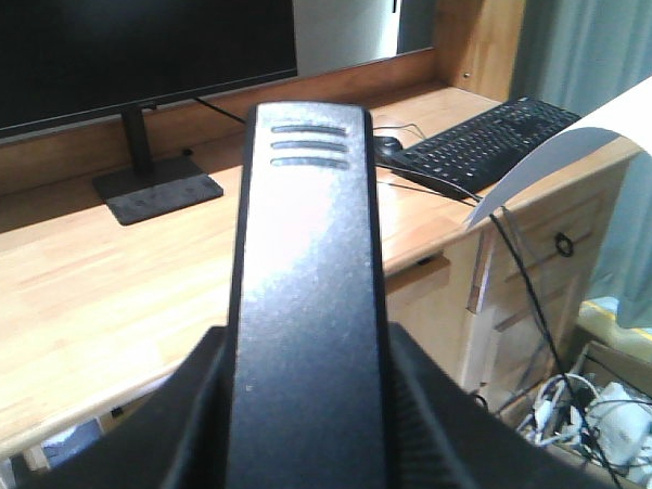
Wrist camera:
Q: Which is closer: the spot at (309,251), the spot at (256,21)?
A: spot at (309,251)
Q: Estimate how far from the lens the spot at (518,142) is. In cm, please. Digits only.
A: 100.8
Q: The spot at (50,140) and the spot at (336,243): which is further from the camera?
A: spot at (50,140)
Q: Determine whether the spot at (166,471) or the spot at (366,464) is closer to the camera.
A: spot at (166,471)
